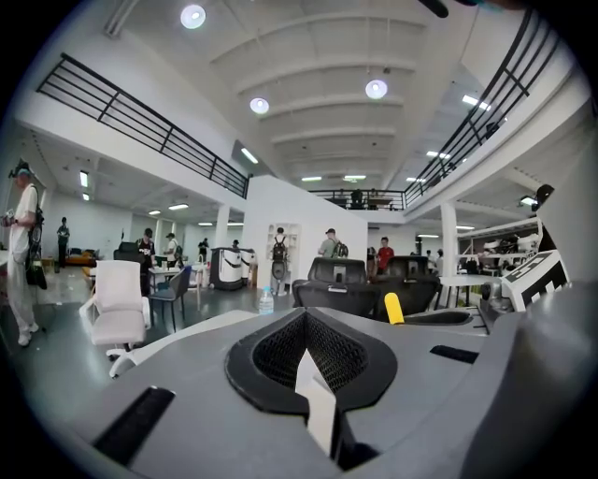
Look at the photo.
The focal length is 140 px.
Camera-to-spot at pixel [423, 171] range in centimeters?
335
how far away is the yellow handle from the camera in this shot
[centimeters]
14
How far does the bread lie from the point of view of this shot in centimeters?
Bread not found
